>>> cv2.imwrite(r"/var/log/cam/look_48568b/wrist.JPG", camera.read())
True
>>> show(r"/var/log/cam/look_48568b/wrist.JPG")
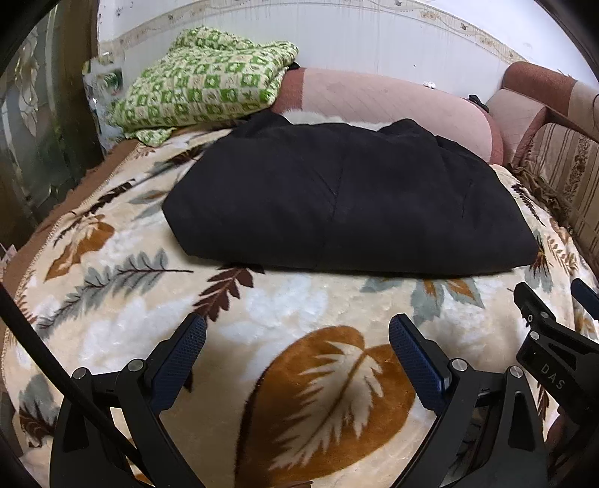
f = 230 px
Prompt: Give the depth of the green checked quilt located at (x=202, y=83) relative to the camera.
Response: 39.9 centimeters

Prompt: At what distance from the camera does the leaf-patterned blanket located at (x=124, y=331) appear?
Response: 15.0 centimeters

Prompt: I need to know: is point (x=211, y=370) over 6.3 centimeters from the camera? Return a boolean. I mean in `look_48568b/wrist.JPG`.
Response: true

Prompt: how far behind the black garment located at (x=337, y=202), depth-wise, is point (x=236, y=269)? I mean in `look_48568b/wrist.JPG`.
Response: 4.7 centimeters

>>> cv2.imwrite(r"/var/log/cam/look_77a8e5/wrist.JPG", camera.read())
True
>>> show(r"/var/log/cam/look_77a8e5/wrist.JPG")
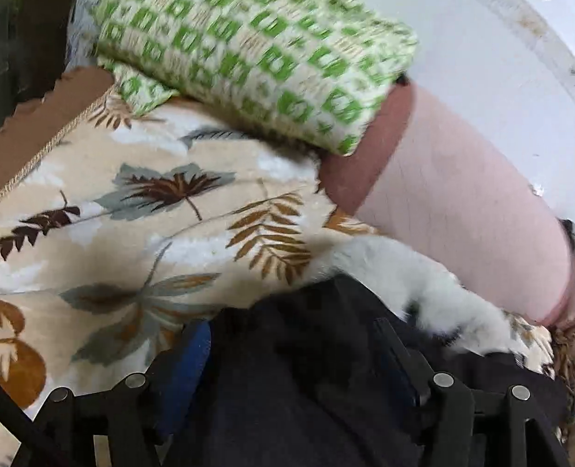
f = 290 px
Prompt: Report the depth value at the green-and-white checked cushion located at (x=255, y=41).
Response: 28.9 centimeters

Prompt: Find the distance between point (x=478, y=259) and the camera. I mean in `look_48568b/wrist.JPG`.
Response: 18.5 centimeters

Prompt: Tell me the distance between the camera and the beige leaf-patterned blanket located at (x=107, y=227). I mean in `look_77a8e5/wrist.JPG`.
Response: 26.7 centimeters

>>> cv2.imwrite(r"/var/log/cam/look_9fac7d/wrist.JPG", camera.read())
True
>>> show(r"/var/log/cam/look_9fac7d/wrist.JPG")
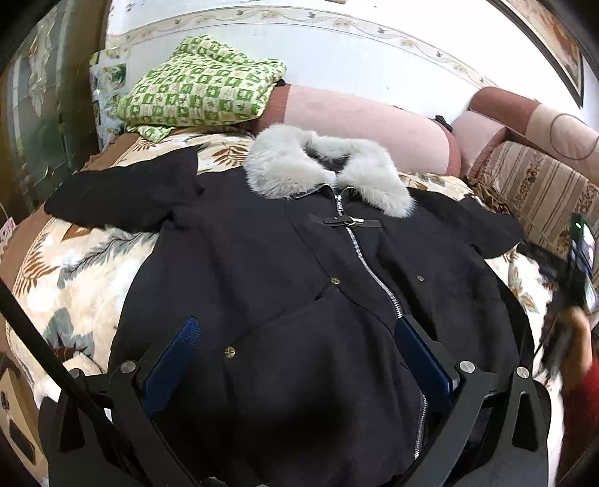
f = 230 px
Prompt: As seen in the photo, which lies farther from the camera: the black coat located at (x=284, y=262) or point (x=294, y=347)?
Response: the black coat located at (x=284, y=262)

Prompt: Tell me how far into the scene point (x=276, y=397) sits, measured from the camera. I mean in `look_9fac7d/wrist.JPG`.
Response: 12.7 centimeters

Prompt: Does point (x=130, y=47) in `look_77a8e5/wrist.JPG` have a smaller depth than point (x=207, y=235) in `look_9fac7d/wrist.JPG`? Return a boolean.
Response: false

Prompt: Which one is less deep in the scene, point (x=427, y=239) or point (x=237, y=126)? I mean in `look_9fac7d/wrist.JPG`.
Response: point (x=427, y=239)

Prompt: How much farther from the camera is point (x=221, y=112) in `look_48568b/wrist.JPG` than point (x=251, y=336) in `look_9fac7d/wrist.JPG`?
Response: 30.4 centimeters

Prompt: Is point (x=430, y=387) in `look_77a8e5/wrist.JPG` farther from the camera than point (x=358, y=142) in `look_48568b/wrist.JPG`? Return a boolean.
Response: false

